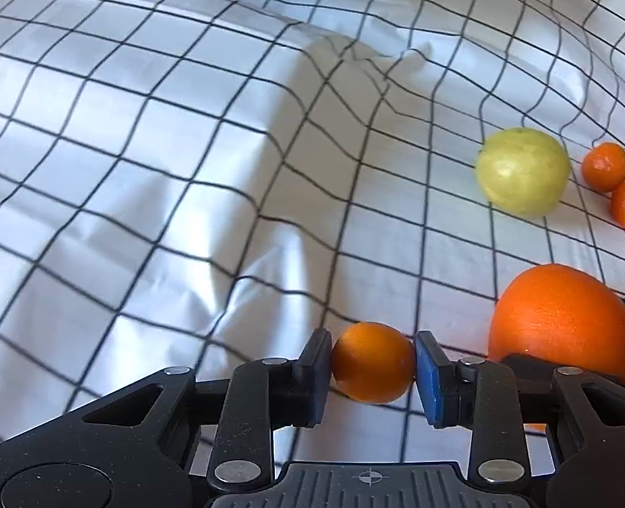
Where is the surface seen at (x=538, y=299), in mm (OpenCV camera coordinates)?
(99, 21, 179)

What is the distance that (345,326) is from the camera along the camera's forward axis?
0.212 meters

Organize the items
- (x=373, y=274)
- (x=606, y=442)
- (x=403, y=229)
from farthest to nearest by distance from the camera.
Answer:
(x=403, y=229) > (x=373, y=274) > (x=606, y=442)

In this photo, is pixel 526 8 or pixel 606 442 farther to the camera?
pixel 526 8

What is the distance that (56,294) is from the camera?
0.183 m

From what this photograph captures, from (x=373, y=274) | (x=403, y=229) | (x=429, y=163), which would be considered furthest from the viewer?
(x=429, y=163)

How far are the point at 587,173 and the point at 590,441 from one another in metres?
0.348

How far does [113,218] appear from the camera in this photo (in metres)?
0.211

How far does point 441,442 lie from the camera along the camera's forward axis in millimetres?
184

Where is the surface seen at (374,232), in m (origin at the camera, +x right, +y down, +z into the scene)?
(0.035, -0.012, 0.255)

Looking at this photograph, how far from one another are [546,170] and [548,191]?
0.014 meters

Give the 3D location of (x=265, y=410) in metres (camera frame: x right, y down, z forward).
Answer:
(-0.009, 0.030, 0.082)

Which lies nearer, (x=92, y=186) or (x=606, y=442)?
(x=606, y=442)

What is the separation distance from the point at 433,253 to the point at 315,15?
260mm

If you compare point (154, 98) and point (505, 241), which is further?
point (505, 241)

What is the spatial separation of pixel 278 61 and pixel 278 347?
178 millimetres

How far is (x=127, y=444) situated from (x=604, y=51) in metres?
0.550

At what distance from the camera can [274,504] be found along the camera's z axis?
0.055 metres

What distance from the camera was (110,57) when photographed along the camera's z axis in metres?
0.249

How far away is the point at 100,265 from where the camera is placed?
7.78 inches

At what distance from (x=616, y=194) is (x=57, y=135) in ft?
1.386

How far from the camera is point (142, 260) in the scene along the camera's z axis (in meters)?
0.206

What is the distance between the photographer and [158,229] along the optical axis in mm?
215
